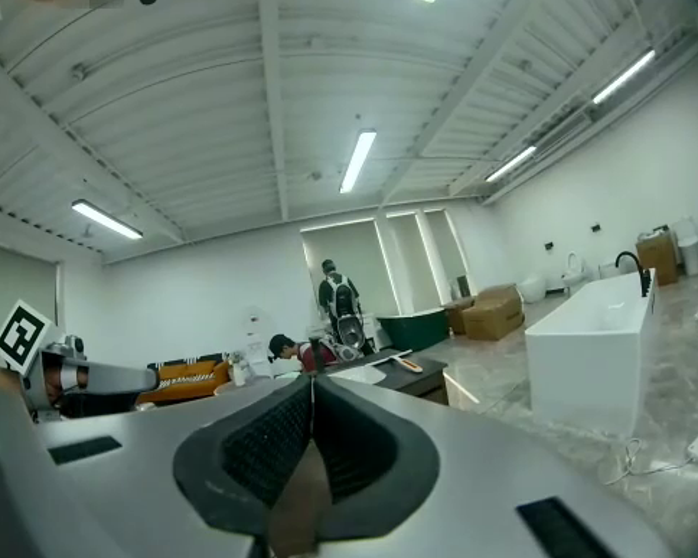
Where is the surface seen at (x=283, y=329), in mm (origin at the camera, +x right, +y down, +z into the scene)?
(-1114, 885, 3582)

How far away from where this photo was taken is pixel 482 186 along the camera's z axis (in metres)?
4.722

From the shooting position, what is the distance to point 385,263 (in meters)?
4.370

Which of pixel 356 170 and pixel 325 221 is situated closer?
pixel 356 170

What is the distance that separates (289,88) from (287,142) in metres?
0.703

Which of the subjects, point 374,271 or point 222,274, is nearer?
point 222,274

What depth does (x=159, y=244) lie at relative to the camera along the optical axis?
302.4cm

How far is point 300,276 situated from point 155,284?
2776 mm

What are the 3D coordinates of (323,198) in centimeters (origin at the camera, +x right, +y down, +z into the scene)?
(-42.8, -145.0, 372.0)

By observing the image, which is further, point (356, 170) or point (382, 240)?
point (382, 240)

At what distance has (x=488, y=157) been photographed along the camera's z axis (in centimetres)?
336.2

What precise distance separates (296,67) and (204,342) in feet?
13.184

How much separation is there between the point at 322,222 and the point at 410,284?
7.045 feet

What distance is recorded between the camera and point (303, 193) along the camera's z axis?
11.065 feet

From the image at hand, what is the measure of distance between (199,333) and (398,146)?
14.318ft

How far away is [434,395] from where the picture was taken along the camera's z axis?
0.727 metres

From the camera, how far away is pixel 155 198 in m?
2.100

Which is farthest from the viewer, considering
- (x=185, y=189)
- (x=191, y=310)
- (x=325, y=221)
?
(x=325, y=221)

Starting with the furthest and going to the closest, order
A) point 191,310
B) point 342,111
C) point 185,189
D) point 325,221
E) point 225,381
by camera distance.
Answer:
point 325,221
point 191,310
point 225,381
point 185,189
point 342,111

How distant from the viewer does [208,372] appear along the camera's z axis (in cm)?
277.6

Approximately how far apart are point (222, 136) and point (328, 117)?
1.117 metres

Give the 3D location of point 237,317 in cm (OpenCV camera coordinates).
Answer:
(-190.1, 69.3, 339.2)

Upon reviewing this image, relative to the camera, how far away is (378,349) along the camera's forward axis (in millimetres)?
3495
